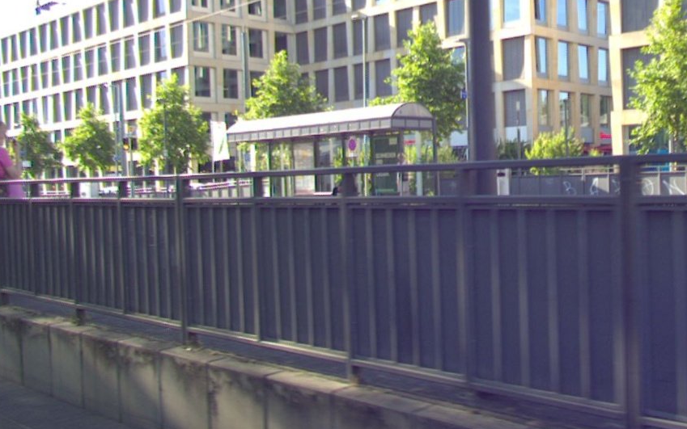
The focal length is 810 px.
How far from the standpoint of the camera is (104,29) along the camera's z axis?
8003cm

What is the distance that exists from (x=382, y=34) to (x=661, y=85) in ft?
132

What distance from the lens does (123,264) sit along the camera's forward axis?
5213mm

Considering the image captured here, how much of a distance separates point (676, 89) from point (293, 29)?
52053 mm

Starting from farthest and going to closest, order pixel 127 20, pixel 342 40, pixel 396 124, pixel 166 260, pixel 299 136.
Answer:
pixel 127 20 → pixel 342 40 → pixel 299 136 → pixel 396 124 → pixel 166 260

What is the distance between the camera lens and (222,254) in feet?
14.3

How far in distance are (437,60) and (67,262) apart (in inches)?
1350

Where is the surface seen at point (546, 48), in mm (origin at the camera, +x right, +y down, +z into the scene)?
(14864, -11824, 57347)

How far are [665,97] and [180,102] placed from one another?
3810 cm

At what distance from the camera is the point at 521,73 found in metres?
56.4

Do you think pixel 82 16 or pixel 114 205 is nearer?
pixel 114 205

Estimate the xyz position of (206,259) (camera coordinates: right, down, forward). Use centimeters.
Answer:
(-71, 23, 446)

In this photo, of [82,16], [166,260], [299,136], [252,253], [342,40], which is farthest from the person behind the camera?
[82,16]

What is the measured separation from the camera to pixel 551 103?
5744cm

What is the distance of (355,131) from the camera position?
77.7 ft

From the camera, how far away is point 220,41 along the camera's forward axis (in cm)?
7144

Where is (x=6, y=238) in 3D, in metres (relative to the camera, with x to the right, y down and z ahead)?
(-2.52, 0.18, 6.65)

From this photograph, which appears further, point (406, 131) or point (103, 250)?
point (406, 131)

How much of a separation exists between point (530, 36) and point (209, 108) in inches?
1141

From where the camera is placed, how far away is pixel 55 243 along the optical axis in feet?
19.6

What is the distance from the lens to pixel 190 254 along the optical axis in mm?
4587

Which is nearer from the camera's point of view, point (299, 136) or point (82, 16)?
point (299, 136)

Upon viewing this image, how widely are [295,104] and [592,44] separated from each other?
26122 mm
